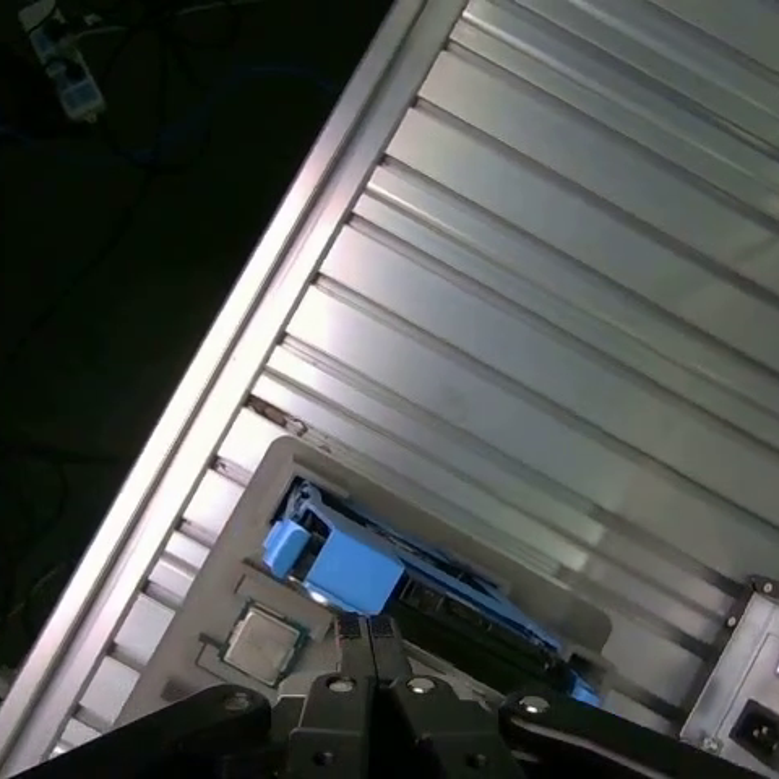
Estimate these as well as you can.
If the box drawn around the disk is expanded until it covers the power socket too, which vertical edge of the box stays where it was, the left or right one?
Left
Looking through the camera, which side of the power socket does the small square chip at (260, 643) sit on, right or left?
Left
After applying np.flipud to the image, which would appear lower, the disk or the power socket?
The disk
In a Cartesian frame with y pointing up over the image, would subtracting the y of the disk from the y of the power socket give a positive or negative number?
Negative
